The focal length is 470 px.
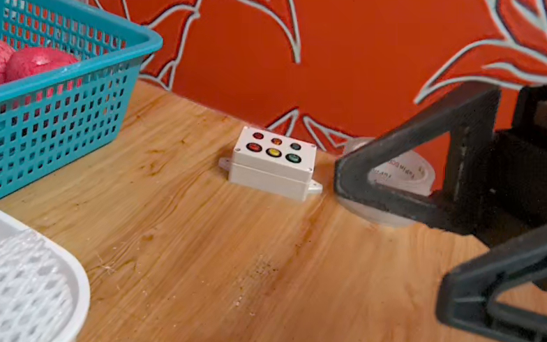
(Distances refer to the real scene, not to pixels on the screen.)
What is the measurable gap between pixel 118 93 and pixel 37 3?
162 mm

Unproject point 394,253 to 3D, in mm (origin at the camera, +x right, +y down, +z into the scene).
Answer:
(113, 74, 442)

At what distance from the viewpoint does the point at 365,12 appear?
607 mm

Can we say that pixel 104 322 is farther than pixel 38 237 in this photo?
Yes

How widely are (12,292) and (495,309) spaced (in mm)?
208

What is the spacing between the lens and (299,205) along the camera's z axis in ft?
1.567

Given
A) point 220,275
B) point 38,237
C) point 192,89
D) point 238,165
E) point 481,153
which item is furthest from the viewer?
point 192,89

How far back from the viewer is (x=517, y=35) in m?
0.559

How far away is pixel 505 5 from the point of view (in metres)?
0.554

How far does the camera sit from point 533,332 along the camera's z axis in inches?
5.41

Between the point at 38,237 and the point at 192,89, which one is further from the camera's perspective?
the point at 192,89

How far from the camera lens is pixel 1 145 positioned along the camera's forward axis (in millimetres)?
347

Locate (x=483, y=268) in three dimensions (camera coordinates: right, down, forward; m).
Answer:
(0.056, 0.025, 0.127)

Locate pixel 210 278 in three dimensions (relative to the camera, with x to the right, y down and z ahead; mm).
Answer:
(-50, 80, 360)

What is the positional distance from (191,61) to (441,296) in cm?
63.8

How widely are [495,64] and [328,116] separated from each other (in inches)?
8.18

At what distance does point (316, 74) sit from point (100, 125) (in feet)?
1.018

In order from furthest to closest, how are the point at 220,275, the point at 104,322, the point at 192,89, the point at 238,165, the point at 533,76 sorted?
the point at 192,89 → the point at 533,76 → the point at 238,165 → the point at 220,275 → the point at 104,322

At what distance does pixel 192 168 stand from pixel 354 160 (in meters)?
0.327

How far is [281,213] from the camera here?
0.458 m

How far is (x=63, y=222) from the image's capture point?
376mm

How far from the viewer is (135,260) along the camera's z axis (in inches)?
14.06
